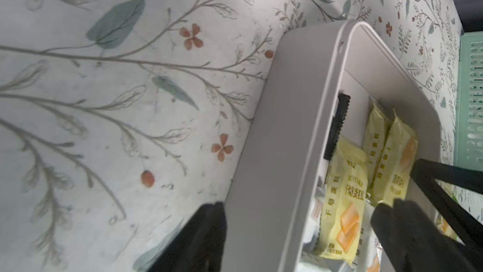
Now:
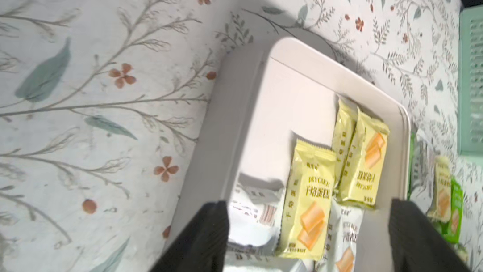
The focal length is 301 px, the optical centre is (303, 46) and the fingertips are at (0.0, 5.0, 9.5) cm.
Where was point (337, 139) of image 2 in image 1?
[369, 140]
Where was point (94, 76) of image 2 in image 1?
[165, 31]
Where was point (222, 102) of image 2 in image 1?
[282, 83]
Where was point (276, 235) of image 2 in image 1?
[316, 234]
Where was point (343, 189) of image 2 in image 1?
[378, 192]
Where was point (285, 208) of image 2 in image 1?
[325, 205]
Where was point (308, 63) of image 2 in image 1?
[364, 55]
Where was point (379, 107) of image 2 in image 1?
[415, 112]
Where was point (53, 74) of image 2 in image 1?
[126, 20]
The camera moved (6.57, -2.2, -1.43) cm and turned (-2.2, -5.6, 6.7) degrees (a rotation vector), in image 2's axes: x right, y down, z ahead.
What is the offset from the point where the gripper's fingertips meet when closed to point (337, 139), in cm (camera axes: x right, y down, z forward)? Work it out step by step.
In image 1: (369, 140)
Lens distortion: small
Corrected for the turn = (369, 140) rotated by (2.2, 5.6, -6.7) degrees = (410, 120)
Disparity in x = 410 - 337 = 73 px
Pixels from centre = 410 - 303 = 107 px
Depth = (focal length × move right - pixels from centre × move ahead) / disparity = (301 × 6.57 - 107 × (-1.43)) / 73 = (1977.57 - (-153.01)) / 73 = 2130.58 / 73 = 29.2 cm
Right of the camera ≈ 3.3 cm
Down from the camera ≈ 8.5 cm
Offset = (right, down, depth) - fingertips = (3.3, 8.5, 29.2) - (0.0, 5.0, 9.5) = (3.3, 3.5, 19.7) cm
Would the fingertips close on that exact spot? no
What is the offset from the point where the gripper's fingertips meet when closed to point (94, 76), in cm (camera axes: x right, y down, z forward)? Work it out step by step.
In image 1: (165, 31)
Lens distortion: small
Corrected for the turn = (165, 31) rotated by (2.2, 5.6, -6.7) degrees = (198, 34)
Disparity in x = 198 - 94 = 104 px
Pixels from centre = 198 - 303 = -105 px
Depth = (focal length × move right - pixels from centre × move ahead) / disparity = (301 × 6.57 - (-105) × (-1.43)) / 104 = (1977.57 - 150.15) / 104 = 1827.42 / 104 = 17.6 cm
Right of the camera ≈ -12.3 cm
Down from the camera ≈ 1.6 cm
Offset = (right, down, depth) - fingertips = (-12.3, 1.6, 17.6) - (0.0, 5.0, 9.5) = (-12.3, -3.4, 8.1) cm
Would the fingertips close on that exact spot? no
